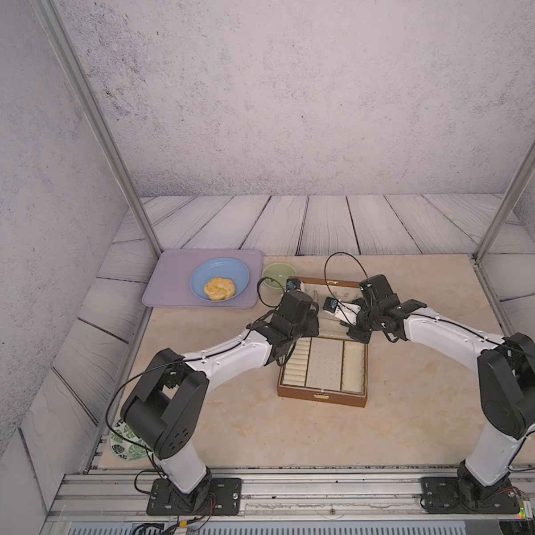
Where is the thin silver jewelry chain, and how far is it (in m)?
(234, 396), 0.903 m
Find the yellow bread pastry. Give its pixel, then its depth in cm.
(218, 288), 109.6 cm
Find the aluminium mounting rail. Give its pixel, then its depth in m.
(375, 495), 0.758 m
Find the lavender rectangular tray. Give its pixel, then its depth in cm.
(177, 266), 120.5 cm
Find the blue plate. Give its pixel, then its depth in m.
(216, 266), 1.190 m
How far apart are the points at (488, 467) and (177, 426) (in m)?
0.54
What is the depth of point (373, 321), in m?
0.77
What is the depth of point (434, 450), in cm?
81.4
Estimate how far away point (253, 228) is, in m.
1.18
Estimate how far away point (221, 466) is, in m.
0.80
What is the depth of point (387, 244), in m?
1.24
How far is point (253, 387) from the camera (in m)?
0.92
